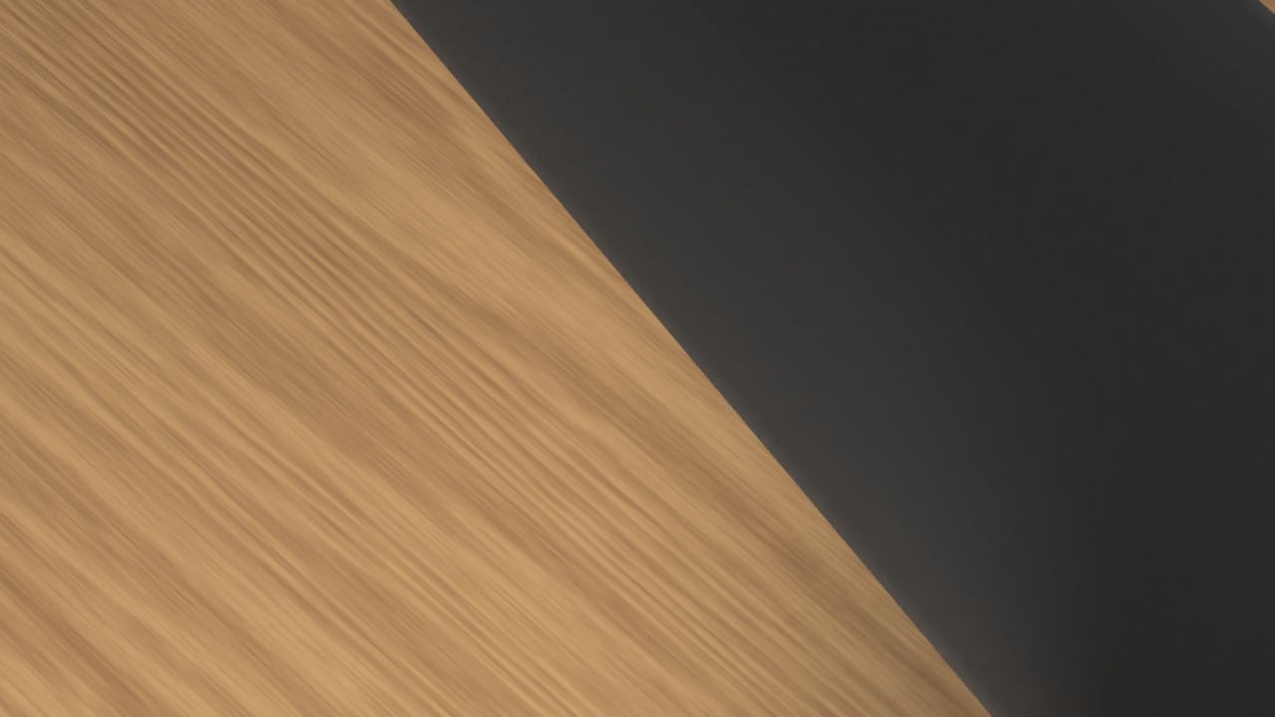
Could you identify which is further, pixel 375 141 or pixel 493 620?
pixel 375 141

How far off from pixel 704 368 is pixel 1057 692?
65 mm

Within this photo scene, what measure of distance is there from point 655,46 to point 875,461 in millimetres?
49

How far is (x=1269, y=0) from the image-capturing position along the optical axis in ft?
2.969

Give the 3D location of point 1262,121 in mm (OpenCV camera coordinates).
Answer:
(55, -21, 289)

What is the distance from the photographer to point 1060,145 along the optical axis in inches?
11.34

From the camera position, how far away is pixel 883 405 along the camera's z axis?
0.962ft

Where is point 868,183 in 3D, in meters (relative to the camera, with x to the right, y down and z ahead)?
(0.021, -0.016, 0.296)

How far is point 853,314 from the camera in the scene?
29.6 centimetres

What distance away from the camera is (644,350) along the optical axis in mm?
849

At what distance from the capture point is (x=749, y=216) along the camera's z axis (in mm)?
307

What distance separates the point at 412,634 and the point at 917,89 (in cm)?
52.7

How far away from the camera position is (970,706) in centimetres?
80.0

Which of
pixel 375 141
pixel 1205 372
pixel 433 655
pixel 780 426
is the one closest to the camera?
pixel 1205 372

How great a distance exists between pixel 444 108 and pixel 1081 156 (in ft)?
1.996

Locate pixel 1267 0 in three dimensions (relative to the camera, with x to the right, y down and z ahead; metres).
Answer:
(0.173, -0.099, 0.905)

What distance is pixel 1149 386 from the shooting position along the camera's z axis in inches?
10.79

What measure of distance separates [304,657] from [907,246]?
532 millimetres

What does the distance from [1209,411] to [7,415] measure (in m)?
0.606

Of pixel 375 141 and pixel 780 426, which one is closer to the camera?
pixel 780 426

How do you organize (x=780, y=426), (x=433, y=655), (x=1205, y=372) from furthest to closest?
(x=433, y=655) > (x=780, y=426) > (x=1205, y=372)

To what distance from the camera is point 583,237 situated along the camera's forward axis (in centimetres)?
86.6

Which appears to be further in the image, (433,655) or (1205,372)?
(433,655)
